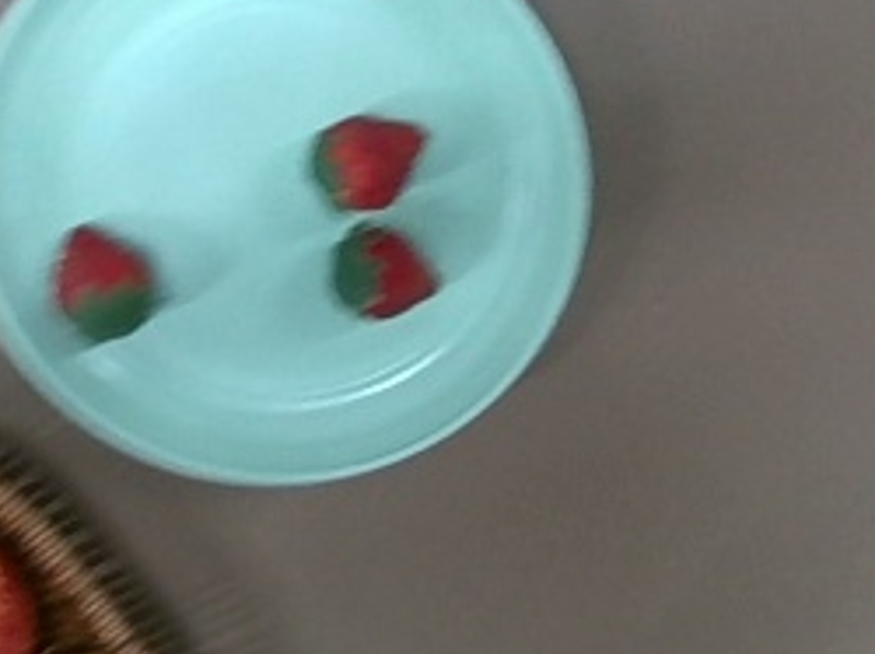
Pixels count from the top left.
- Any idea which is longer in real life, the mint-green plate at pixel (x=159, y=82) or the strawberry at pixel (x=386, y=278)?
= mint-green plate
- Toward the strawberry at pixel (x=386, y=278): must the mint-green plate at pixel (x=159, y=82) shift left or right in the frame?
= right
- Assuming the strawberry at pixel (x=386, y=278) stays put, should the mint-green plate at pixel (x=159, y=82) be carried down or up in the picture to reach it?
= down
